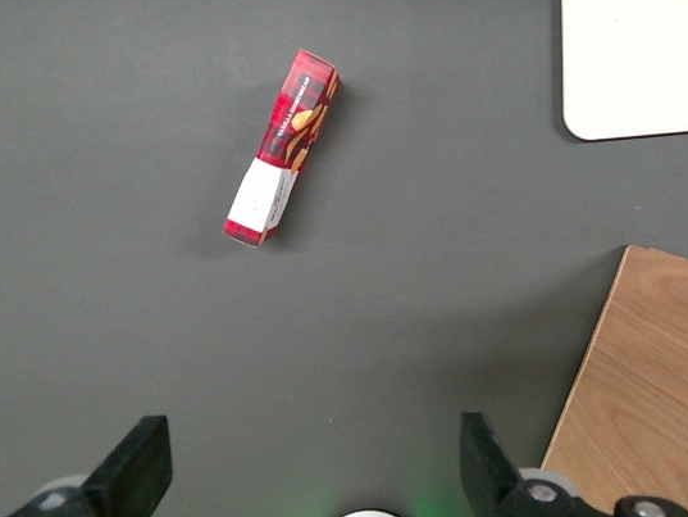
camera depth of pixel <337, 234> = 0.638 meters
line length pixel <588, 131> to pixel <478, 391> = 0.362 meters
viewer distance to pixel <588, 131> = 0.603 meters
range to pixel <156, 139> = 0.624 meters
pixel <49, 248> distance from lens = 0.652 meters
